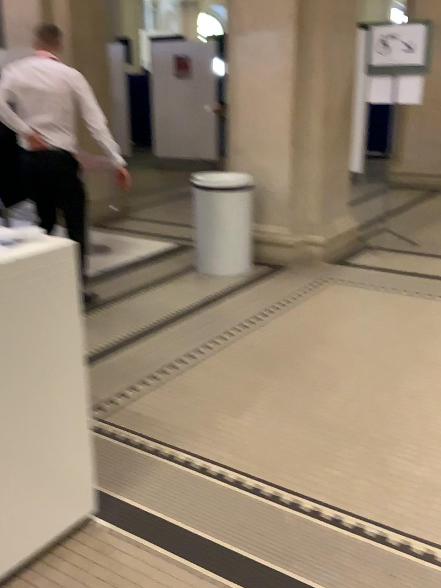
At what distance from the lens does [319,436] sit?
2.85 m

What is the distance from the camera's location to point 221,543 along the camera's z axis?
2196 millimetres

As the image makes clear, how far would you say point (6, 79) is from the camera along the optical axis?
160 inches

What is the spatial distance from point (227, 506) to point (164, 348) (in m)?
1.49

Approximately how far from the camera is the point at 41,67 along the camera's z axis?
410cm

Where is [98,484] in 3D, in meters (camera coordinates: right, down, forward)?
(-0.47, 0.73, 2.55)

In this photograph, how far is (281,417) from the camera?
9.89 feet

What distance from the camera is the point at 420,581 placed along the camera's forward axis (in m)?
2.05

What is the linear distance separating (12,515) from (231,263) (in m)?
3.09

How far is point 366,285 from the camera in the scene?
16.1ft

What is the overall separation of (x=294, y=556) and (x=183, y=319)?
2.22 meters

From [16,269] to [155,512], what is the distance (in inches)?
40.7

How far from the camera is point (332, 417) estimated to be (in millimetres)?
3017

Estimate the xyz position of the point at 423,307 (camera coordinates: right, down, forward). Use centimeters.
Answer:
(132, 9, 445)

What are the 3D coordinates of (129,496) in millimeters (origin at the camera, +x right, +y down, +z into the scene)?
(-333, 746, 2459)

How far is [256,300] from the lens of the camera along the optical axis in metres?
4.54

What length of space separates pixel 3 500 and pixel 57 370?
41 centimetres
